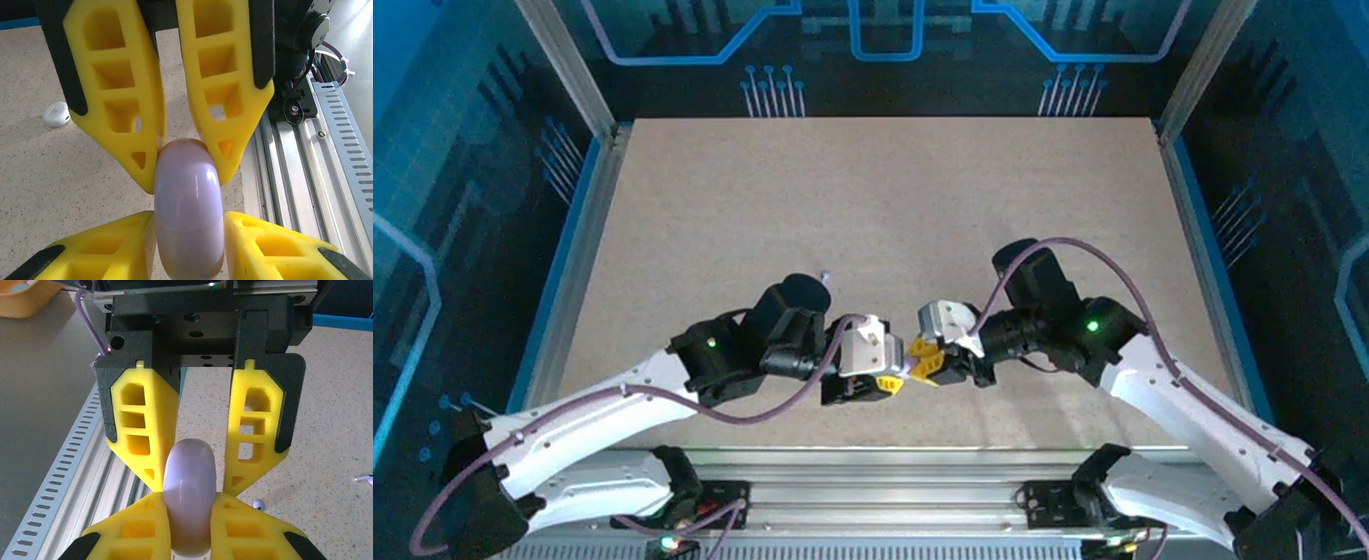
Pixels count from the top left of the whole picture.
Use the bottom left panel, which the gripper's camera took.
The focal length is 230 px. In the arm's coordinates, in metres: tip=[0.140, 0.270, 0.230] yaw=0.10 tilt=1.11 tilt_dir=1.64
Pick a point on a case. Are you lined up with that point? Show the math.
Case: pixel (187, 498)
Where the gripper would land if lowered vertically: (190, 507)
Error right in the image ≈ -0.002 m
Error up in the image ≈ -0.002 m
Image right, in the arm's axes = (cos(yaw), sin(yaw)) = (cos(0.10), sin(0.10)) = (0.995, 0.100)
Image up, in the arm's axes = (-sin(yaw), cos(yaw)) = (-0.100, 0.995)
Move = error right × image right + error up × image up = -0.002 × (0.995, 0.100) + (-0.002) × (-0.100, 0.995) = (-0.002, -0.002) m
Target = tip + move = (0.140, 0.270) + (-0.002, -0.002) = (0.138, 0.268) m
Distance to move = √((-0.002)² + (-0.002)²) = 0.003 m
Lined up (within 0.02 m)? 0.003 < 0.02, so yes
